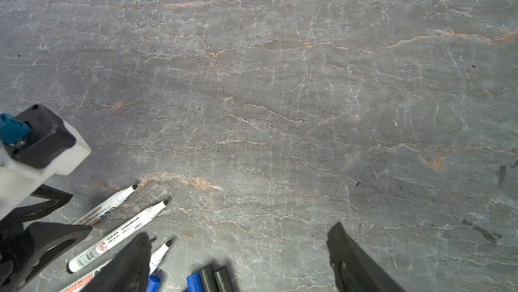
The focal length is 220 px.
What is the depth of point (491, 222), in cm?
19.7
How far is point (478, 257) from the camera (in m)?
0.191
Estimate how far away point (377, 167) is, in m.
0.228
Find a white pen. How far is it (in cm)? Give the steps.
Position in the image: (145, 217)
Endpoints: (67, 270), (167, 202)
Size in pixels = √((167 - 67)² + (270 - 202)²) = 121 px
Physical size ≈ 12.4 cm
Depth = focal length · physical size / size in pixels = 220 · 12.4 / 121 = 22.5 cm
